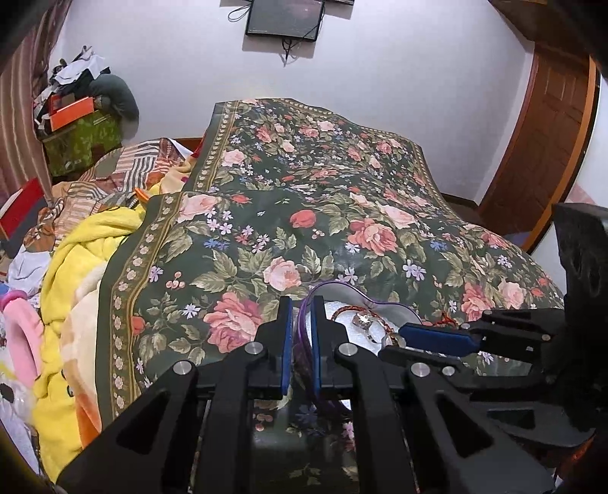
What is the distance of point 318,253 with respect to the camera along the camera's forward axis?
0.229 meters

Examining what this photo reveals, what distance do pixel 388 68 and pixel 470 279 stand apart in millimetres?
1512

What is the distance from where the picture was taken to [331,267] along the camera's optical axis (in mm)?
220

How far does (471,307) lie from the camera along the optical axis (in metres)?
0.218

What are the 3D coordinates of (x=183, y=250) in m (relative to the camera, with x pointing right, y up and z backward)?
(-0.120, -0.006, -0.207)

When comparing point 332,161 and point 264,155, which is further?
point 332,161

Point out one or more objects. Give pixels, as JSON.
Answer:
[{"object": "wooden door", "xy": [547, 125]}]

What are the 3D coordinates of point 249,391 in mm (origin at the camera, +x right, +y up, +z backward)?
(-19, -49, -66)

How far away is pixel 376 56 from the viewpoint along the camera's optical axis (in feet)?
3.471

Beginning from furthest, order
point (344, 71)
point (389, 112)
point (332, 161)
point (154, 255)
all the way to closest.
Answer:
point (389, 112) → point (344, 71) → point (332, 161) → point (154, 255)

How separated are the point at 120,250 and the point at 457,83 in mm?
2039

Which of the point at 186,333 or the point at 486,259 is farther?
the point at 486,259

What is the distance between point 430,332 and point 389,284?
86 mm

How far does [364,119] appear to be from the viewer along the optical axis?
54.32 inches

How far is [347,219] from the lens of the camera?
26.2 centimetres

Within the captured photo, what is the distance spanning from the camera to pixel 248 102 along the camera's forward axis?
0.572 meters

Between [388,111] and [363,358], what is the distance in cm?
167.8

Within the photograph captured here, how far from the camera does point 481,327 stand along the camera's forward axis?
114 millimetres
